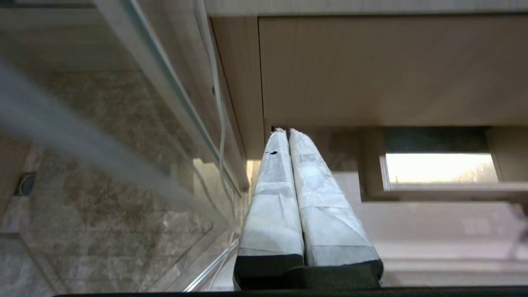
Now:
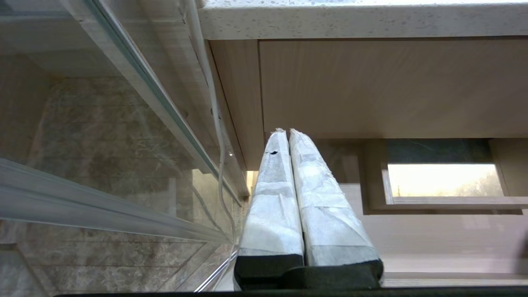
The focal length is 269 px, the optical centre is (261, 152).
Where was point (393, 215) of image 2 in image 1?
[391, 202]
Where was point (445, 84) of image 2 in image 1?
[440, 66]
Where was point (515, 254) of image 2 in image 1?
[511, 240]
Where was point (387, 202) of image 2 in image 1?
[385, 188]
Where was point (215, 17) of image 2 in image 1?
out of view
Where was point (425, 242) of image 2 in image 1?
[422, 229]
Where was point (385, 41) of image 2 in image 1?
[380, 20]
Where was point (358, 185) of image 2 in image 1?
[356, 172]
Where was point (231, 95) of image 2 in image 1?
[231, 78]
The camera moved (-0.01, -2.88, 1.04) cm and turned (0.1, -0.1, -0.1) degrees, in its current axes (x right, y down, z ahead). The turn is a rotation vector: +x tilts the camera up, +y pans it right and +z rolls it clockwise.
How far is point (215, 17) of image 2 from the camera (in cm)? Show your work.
In image 1: out of view, so can't triangulate
Estimated depth ~ 24.3 cm
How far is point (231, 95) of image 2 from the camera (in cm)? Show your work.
In image 1: (231, 78)
Lens distortion: small
With the camera's turn undone = (231, 78) rotated by (-0.1, 0.1, 0.1) degrees = (232, 78)
Parallax in y = 78 - 95 = -17 px
Pixels from centre = 78 - 152 = -74 px
Depth = (focal length * move down - pixels from centre * move ahead) / parallax = (269 * (-2.88) - (-74) * 1.04) / (-17) = (-774.72 - (-76.96)) / (-17) = -697.76 / (-17) = 41.0 cm
